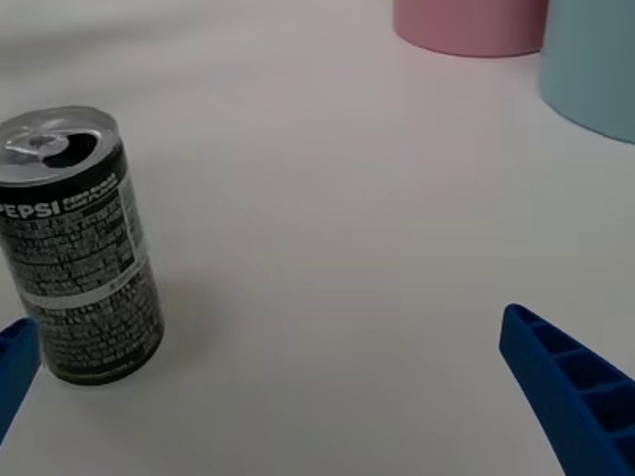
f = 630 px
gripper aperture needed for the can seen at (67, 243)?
4.9 centimeters
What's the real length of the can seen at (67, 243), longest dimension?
11.4 centimeters
